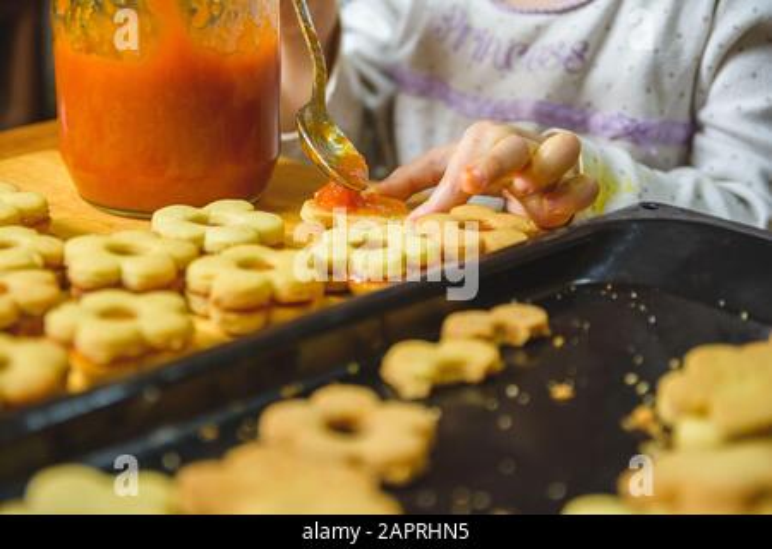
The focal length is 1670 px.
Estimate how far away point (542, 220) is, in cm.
58.0
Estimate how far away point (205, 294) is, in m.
0.512
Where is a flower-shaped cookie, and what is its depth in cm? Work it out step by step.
Location: (278, 486)
Endpoints: (177, 481), (398, 505)
Span in pixels = √((398 − 177)² + (505 − 481)²) = 222 px
Physical span ≈ 5.5 cm
Distance from the camera = focal length × physical span / span in pixels = 1670 × 5.5 / 222 = 41.4 cm
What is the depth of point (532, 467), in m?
0.443
